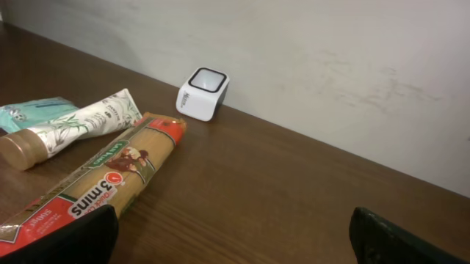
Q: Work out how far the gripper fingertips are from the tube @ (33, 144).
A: Roughly 0.322m
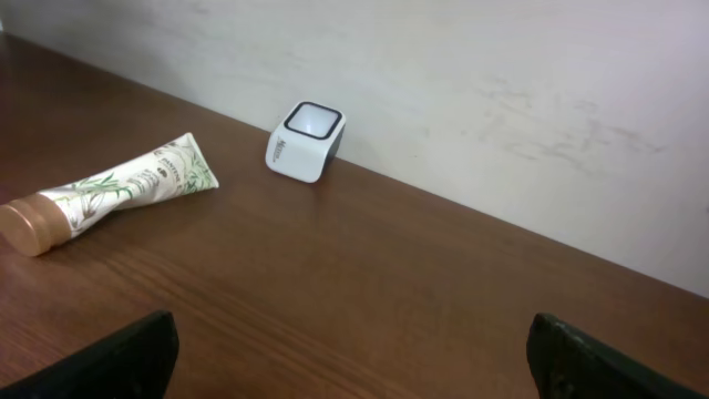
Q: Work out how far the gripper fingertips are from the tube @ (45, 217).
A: Roughly 0.321m
